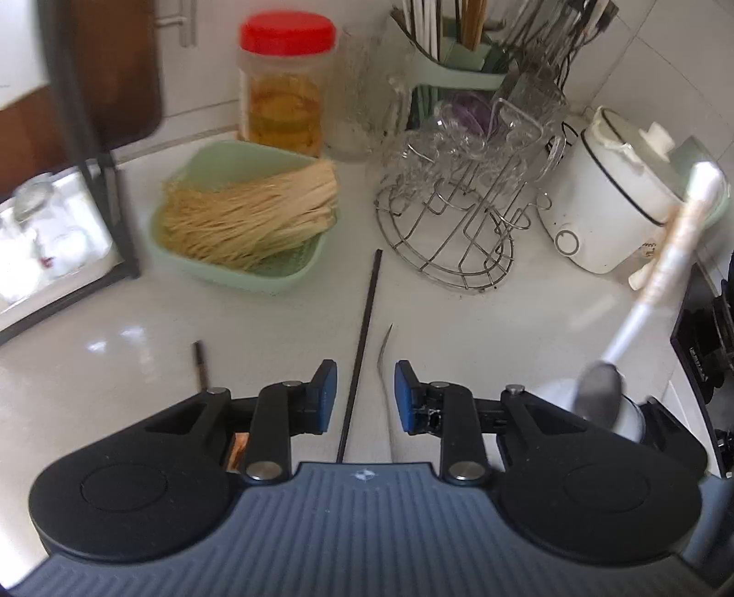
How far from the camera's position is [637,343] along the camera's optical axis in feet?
1.24

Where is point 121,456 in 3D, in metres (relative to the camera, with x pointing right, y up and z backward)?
(-0.052, -0.035, -0.053)

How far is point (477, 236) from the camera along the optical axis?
38.1 cm

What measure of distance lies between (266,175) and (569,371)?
0.37m

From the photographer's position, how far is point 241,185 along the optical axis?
9.85 inches

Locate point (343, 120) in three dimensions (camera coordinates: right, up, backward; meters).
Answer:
(-0.025, 0.190, -0.355)

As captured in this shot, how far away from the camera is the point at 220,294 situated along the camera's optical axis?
10.75 inches

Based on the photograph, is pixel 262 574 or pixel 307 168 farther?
pixel 307 168

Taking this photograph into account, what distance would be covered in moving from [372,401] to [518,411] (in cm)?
19.1

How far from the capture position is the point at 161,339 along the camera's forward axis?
240mm

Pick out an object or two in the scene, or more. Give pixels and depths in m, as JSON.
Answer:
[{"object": "black chopstick", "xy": [361, 349], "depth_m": 0.279}]

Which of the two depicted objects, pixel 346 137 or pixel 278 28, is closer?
pixel 278 28

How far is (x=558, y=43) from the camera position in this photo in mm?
364

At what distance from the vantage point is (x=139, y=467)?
51mm

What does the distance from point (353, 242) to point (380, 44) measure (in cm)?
22.1

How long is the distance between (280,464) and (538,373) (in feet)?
1.05

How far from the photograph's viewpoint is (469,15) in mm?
290

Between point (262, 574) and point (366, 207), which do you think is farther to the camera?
point (366, 207)
